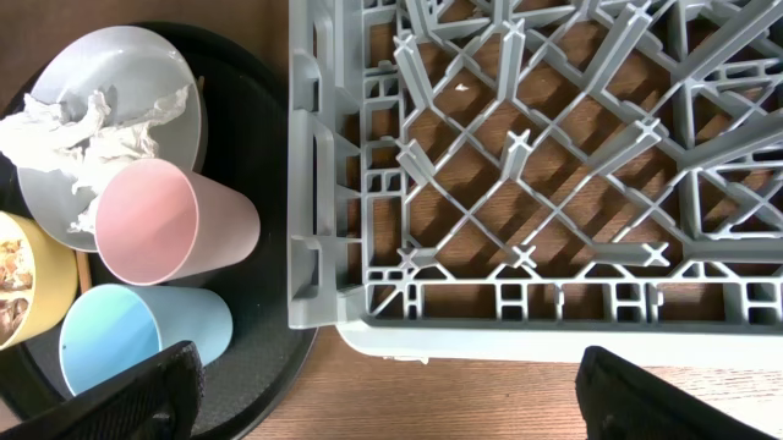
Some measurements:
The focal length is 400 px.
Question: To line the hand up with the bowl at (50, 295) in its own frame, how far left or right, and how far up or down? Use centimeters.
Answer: left 27.8; down 12.0

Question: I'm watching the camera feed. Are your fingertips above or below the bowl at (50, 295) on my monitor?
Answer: below

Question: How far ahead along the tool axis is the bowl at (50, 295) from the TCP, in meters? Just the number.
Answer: 0.194

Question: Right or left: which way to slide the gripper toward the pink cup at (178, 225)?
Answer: left

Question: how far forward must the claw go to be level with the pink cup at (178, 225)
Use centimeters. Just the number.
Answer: 17.6

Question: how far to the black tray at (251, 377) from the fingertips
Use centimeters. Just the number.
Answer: 25.5

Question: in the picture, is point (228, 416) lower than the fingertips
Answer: yes

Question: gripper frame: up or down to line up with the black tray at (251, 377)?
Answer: down

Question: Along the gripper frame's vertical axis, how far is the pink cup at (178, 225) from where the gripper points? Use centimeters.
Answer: down 4.8

